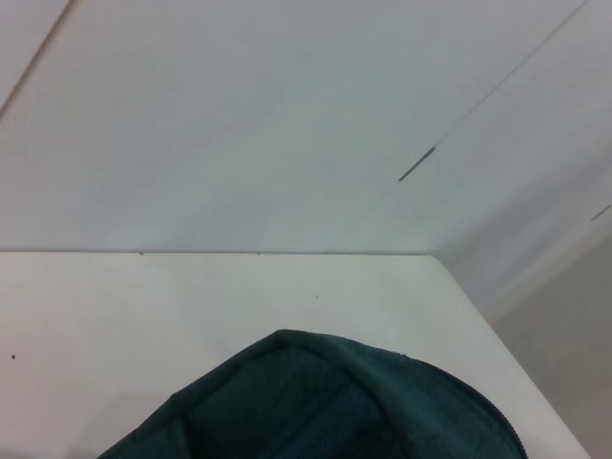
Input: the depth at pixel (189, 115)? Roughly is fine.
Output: roughly 380 millimetres
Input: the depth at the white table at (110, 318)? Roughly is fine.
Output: roughly 420 millimetres
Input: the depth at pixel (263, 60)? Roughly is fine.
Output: roughly 374 millimetres
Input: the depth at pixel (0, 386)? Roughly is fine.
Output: roughly 340 millimetres
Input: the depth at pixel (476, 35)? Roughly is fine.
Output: roughly 472 millimetres
